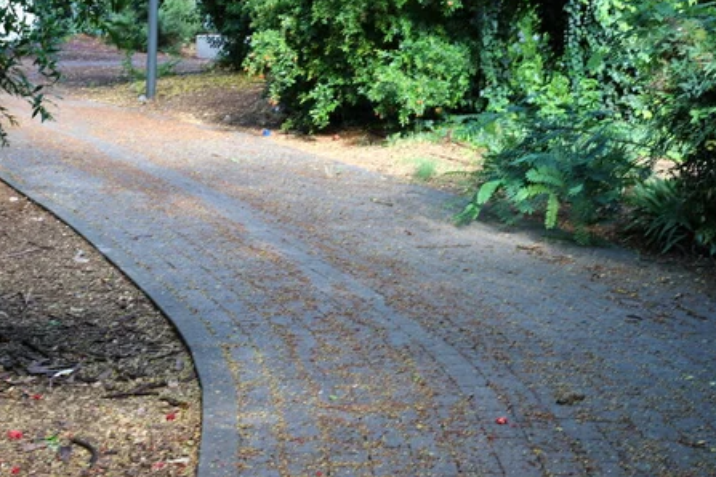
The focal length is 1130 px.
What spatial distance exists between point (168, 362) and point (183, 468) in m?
1.40

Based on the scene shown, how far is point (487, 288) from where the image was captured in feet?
24.7

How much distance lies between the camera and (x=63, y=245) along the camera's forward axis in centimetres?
851

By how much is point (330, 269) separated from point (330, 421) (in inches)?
115

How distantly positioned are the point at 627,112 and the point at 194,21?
13.5 metres

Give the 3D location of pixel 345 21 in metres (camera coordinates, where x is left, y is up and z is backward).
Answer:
(0.15, 2.59, -13.34)

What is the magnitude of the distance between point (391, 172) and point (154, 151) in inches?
119

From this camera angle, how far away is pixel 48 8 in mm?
5616

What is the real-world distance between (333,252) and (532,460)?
3.97 meters

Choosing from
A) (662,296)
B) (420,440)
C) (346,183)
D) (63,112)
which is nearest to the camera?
(420,440)

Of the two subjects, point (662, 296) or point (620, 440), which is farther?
point (662, 296)

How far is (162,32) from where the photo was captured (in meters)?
30.3

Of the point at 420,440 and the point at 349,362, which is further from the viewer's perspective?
the point at 349,362

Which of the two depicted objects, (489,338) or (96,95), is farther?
(96,95)

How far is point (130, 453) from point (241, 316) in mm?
1975

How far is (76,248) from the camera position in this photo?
27.6 ft

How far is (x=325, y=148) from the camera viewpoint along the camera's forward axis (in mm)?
14199

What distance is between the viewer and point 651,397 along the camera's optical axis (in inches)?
216

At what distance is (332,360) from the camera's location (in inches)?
233

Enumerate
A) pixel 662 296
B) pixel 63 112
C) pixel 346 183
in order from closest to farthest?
pixel 662 296, pixel 346 183, pixel 63 112

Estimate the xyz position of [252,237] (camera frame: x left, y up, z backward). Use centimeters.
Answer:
(83, 1, -886)

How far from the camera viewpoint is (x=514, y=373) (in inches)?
228

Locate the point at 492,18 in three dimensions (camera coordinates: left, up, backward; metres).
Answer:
(-1.70, 2.77, -14.13)
